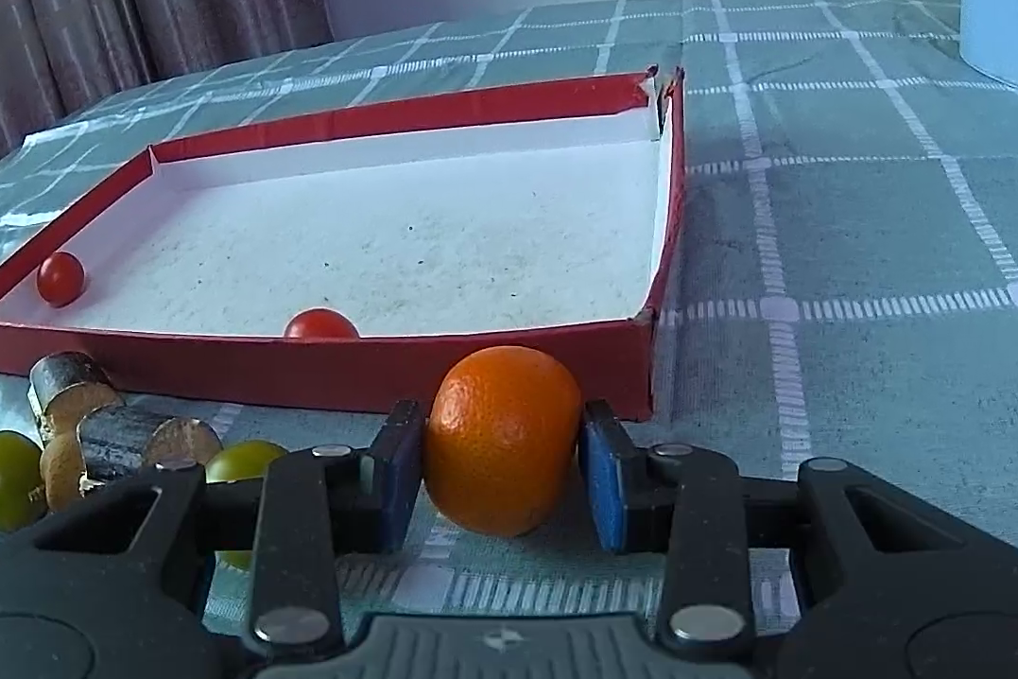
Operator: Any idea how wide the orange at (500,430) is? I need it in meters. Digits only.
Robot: 0.028
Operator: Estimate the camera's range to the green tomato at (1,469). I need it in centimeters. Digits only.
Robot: 18.0
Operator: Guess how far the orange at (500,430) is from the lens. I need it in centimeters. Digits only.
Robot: 12.6
